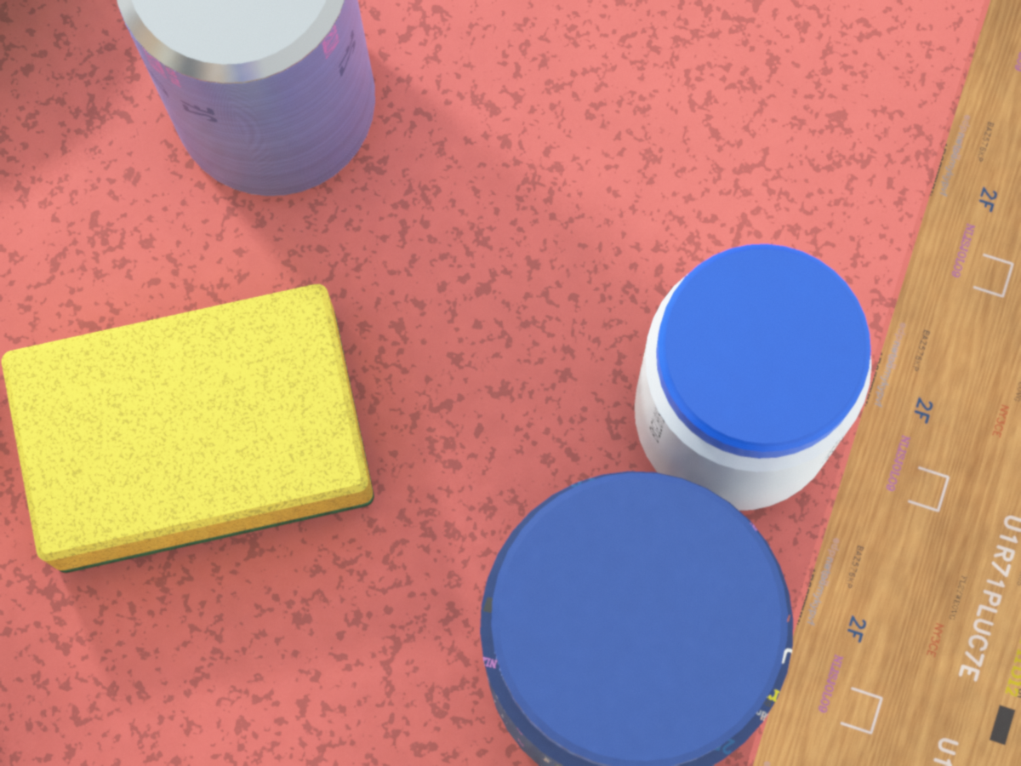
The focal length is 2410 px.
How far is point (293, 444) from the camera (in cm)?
73.4
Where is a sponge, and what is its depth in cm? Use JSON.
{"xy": [186, 429], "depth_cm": 73.5}
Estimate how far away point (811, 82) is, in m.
0.79
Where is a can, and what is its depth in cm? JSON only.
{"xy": [259, 85], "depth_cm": 67.3}
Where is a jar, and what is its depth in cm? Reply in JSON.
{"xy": [635, 625], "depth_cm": 63.7}
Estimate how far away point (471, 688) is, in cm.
75.1
